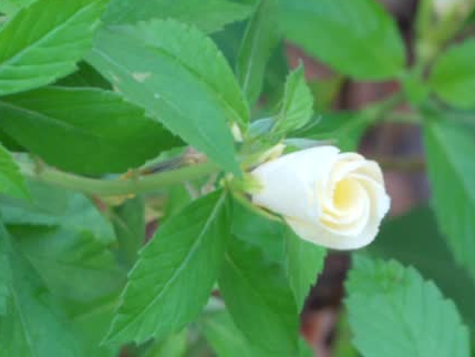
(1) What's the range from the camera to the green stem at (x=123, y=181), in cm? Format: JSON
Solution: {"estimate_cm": 39.8}
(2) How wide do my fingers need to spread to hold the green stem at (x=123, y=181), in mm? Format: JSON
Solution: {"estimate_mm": 3}
